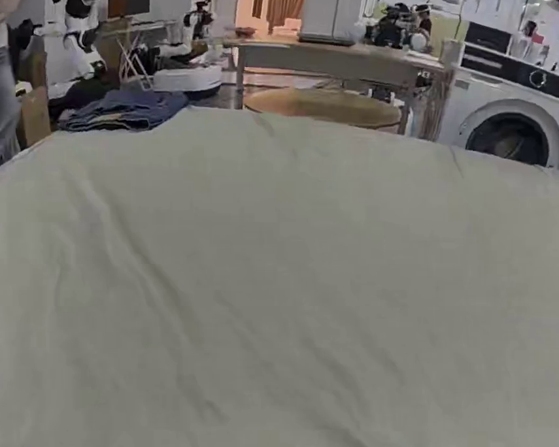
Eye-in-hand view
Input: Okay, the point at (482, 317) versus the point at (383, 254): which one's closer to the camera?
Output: the point at (482, 317)
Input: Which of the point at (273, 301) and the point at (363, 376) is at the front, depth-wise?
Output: the point at (363, 376)
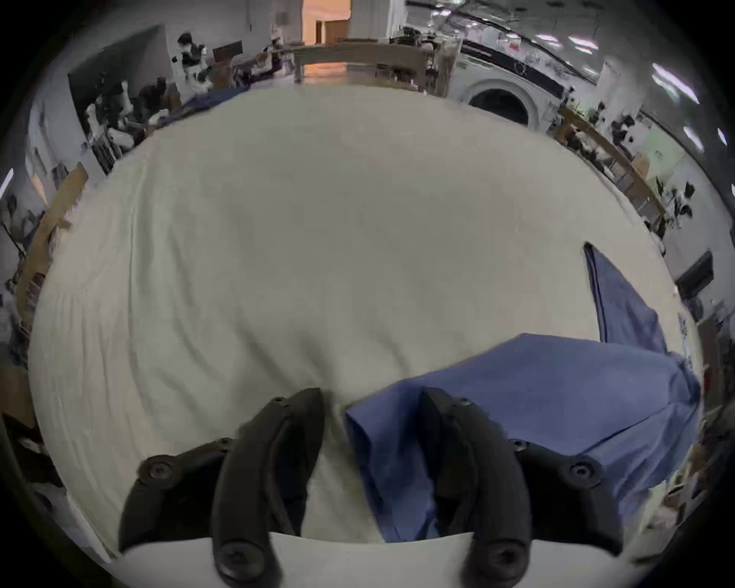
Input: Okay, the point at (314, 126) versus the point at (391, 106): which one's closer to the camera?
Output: the point at (314, 126)
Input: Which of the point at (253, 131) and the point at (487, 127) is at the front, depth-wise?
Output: the point at (253, 131)
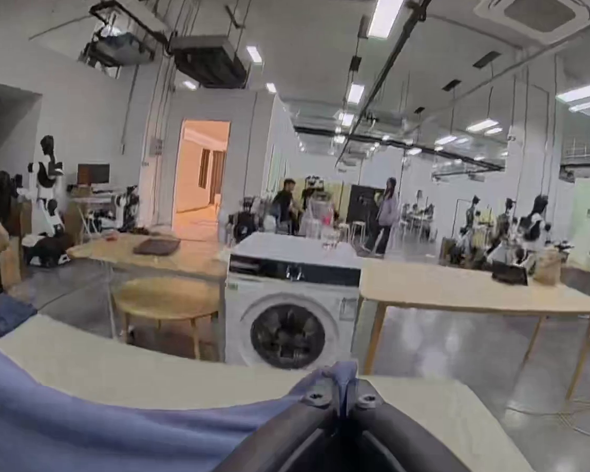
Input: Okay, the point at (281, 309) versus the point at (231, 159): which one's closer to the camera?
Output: the point at (281, 309)
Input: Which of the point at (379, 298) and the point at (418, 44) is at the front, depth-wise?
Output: the point at (379, 298)
